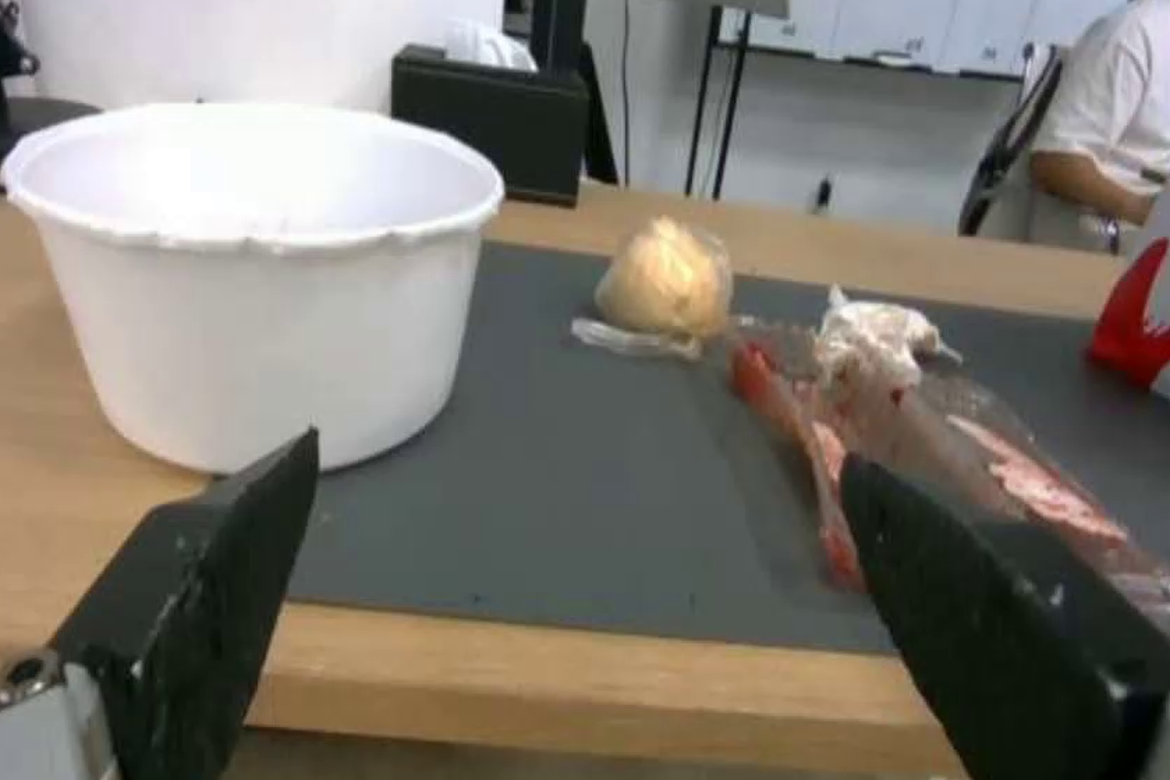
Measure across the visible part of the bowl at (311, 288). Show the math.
Actual size ≈ 17.9 cm
Edges: (59, 288), (471, 288)
Apparent size = 471 - 59 = 412 px
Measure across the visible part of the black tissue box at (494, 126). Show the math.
Actual size ≈ 19.5 cm
Edges: (392, 109), (584, 142)
Apparent size = √((584 - 392)² + (142 - 109)²) = 195 px
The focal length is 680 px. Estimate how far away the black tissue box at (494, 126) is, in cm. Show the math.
Depth = focal length · actual size / apparent size = 680 · 19.5 / 195 = 68.0 cm
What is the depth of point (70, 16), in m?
0.75
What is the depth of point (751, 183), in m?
3.03
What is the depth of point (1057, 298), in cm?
68.6
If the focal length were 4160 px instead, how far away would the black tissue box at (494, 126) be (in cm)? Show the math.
Depth = focal length · actual size / apparent size = 4160 · 19.5 / 195 = 416.0 cm
